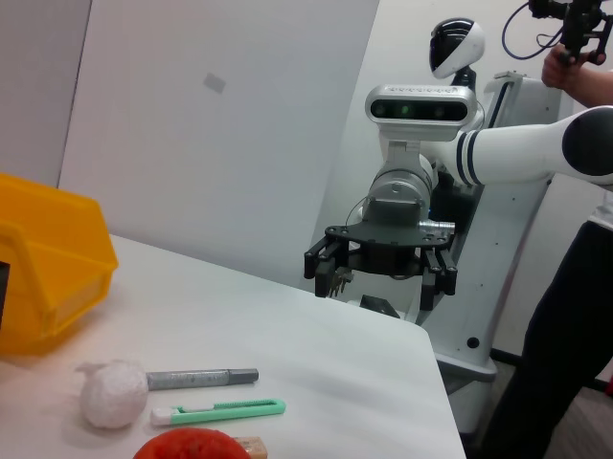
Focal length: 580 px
> Does the surface at (164, 292) lie farther from the camera than the surface at (124, 229)? (Y/N)
N
> Estimate the true distance between the surface at (172, 395) and the surface at (124, 229). (in mm)
465
> closer one? the surface at (187, 280) / the surface at (593, 444)
surface at (187, 280)
> Does the surface at (172, 395) fall at a range of less than 600 mm from the camera? (Y/N)
Y
> Say the depth of the surface at (119, 140). (in mm)
891
> How far away from the viewer does the surface at (525, 39) sit (mm)?
2412
